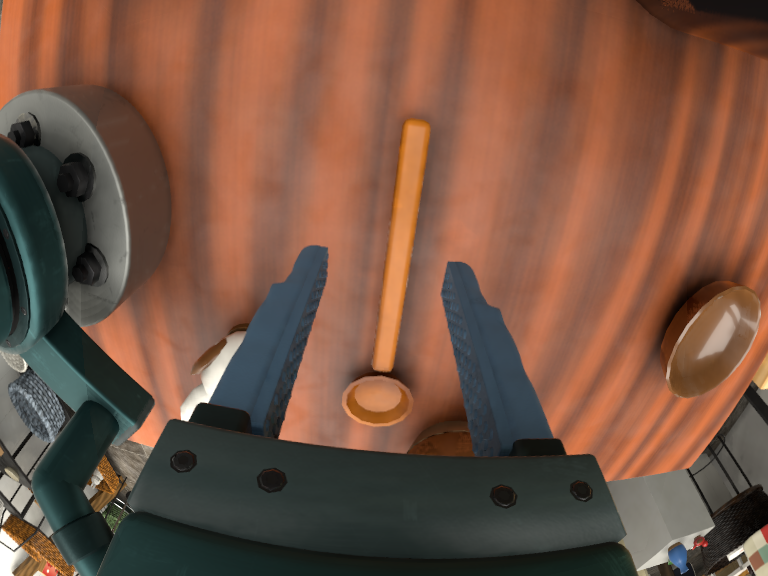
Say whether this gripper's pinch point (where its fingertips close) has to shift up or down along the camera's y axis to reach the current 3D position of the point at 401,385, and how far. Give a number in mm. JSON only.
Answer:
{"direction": "down", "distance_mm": 69}

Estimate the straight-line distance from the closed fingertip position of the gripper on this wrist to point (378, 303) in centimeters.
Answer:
6.3

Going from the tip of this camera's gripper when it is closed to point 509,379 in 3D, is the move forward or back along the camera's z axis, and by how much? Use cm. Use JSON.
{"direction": "back", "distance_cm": 7.1}

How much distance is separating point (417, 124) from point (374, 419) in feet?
0.629

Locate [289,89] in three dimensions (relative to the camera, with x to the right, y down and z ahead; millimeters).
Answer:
(-48, -100, 173)

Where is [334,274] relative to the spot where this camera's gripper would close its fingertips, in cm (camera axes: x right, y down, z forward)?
(-2.9, 0.0, 5.3)

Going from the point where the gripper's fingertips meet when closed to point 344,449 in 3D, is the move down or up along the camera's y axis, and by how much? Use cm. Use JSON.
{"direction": "down", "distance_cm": 3.5}

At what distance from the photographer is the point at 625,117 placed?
6.75 inches

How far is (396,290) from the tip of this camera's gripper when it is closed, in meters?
0.045

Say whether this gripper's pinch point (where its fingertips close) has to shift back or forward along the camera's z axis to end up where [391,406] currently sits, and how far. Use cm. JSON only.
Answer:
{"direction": "forward", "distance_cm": 9.1}

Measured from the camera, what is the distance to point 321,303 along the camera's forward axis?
230mm

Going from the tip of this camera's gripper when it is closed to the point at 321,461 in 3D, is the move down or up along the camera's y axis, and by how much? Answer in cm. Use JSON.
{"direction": "down", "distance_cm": 3.6}

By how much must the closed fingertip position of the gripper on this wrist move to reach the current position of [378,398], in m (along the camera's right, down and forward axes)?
(-0.005, 0.083, 0.090)

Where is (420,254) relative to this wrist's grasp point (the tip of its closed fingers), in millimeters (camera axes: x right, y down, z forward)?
(19, -11, 46)

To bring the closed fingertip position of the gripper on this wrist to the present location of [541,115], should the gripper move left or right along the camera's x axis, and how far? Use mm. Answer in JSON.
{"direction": "right", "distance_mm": 81}

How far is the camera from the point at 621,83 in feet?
0.534

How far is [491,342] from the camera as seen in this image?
0.111m

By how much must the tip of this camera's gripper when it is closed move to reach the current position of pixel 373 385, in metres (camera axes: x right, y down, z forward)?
(-0.008, 0.072, 0.084)
